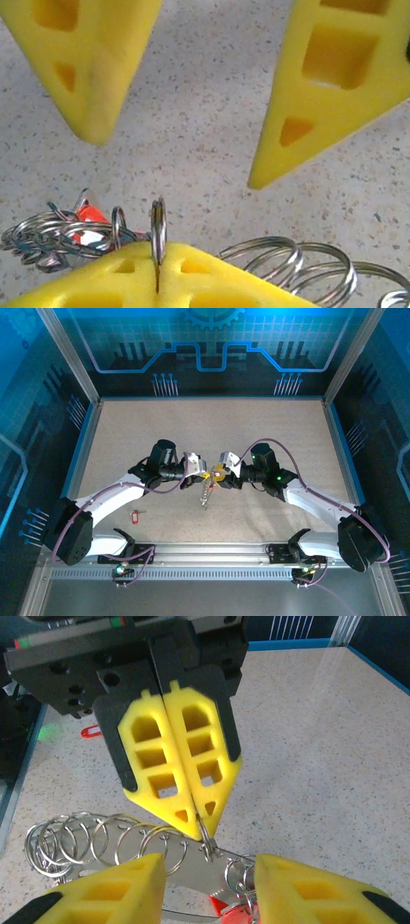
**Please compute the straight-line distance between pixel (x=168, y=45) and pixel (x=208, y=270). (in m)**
~0.287 m.

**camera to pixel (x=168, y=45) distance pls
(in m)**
~0.347 m.

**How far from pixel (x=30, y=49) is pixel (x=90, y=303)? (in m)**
~0.050 m.

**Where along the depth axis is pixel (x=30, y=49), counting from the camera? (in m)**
~0.086 m.

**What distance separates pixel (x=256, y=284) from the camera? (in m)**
~0.078 m.

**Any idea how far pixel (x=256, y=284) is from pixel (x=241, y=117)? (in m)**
~0.237 m.

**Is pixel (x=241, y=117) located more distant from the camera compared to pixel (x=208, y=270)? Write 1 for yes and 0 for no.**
1

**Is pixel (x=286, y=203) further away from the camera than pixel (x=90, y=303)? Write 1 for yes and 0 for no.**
1

